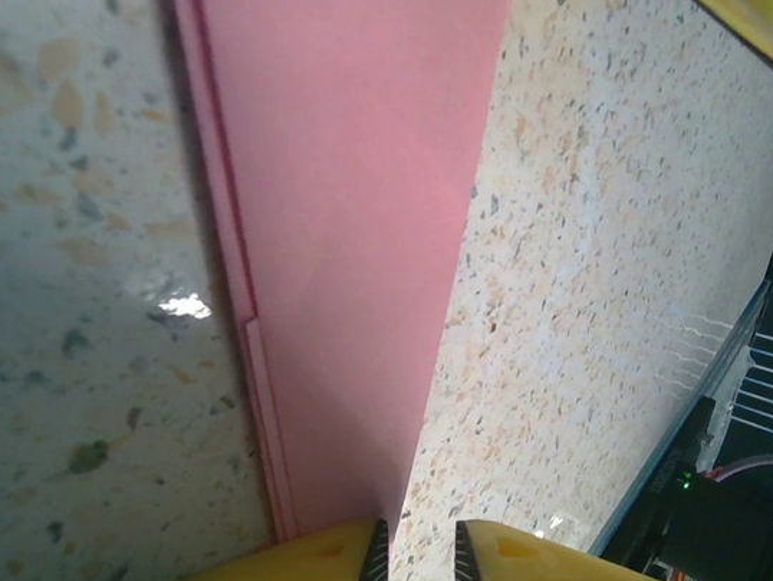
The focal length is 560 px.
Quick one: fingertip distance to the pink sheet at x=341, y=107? Roughly 6.8 cm.
